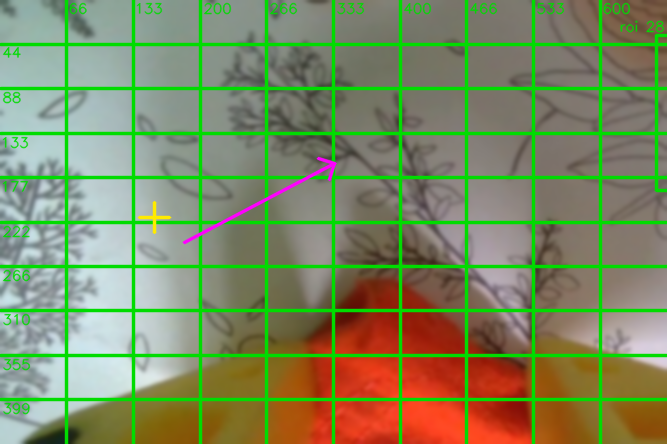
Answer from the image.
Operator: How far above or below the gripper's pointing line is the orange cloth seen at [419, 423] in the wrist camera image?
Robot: 11 millimetres down.
